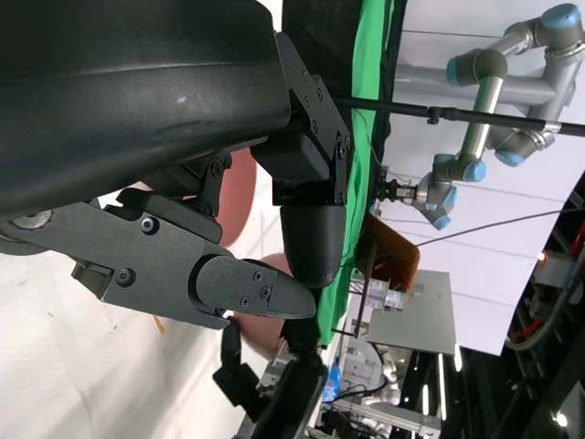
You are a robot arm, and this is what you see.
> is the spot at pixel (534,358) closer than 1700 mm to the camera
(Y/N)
N
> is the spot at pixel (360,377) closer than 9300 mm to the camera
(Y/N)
Y
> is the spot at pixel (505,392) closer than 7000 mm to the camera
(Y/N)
Y
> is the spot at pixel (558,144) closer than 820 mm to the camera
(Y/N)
N
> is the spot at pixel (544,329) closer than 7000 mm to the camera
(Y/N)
Y
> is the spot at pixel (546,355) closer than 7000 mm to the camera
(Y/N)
Y
